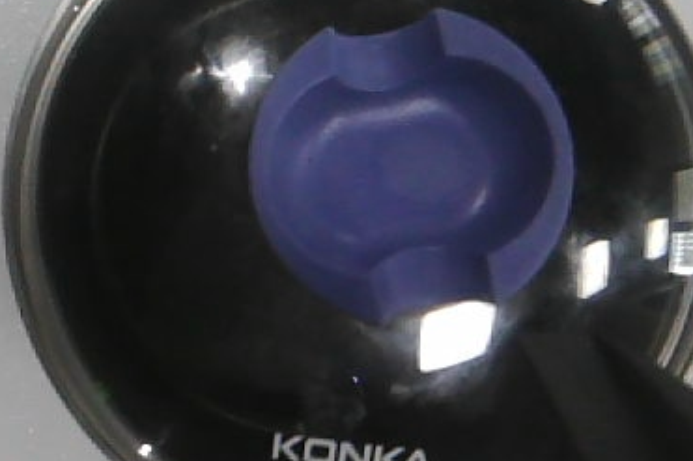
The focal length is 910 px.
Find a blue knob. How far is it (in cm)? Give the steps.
Location: (415, 168)
Edge pixels: (252, 193), (570, 138)
Span in pixels = sqrt((570 - 252)^2 + (193 - 138)^2) = 323 px
Actual span: about 6.0 cm
Distance from the camera = focal length * actual span / span in pixels = 910 * 6.0 / 323 = 16.9 cm
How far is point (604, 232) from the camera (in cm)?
21.4
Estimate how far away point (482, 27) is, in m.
0.17
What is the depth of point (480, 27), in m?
0.17
